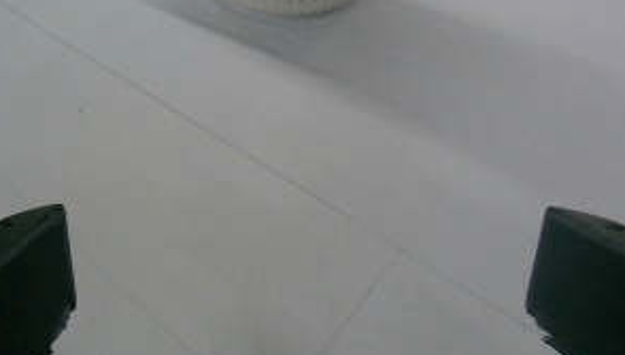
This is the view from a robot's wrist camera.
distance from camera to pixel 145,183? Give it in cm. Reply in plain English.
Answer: Pixel 145,183 sits about 23.6cm away.
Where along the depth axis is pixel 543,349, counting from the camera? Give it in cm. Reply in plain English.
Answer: 19.0cm.
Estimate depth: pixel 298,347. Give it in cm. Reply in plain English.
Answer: Maybe 19.1cm.
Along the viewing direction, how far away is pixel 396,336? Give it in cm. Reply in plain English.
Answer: Approximately 19.3cm.
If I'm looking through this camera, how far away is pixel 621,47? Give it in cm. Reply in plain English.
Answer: About 27.6cm from the camera.
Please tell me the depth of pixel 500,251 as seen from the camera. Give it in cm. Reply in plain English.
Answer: That's 21.3cm.
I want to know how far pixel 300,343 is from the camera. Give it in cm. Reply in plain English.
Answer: It's 19.2cm away.
